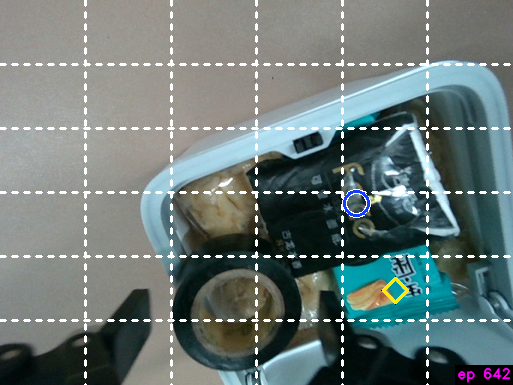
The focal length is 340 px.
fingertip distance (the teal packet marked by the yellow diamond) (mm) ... 80
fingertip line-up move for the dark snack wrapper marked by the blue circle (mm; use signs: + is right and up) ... +52, +59
